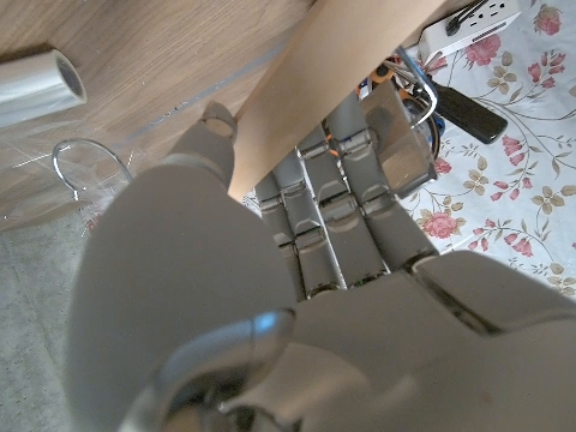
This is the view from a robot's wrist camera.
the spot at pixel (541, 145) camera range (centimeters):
51.6
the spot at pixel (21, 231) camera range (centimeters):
90.5
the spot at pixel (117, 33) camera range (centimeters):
25.3
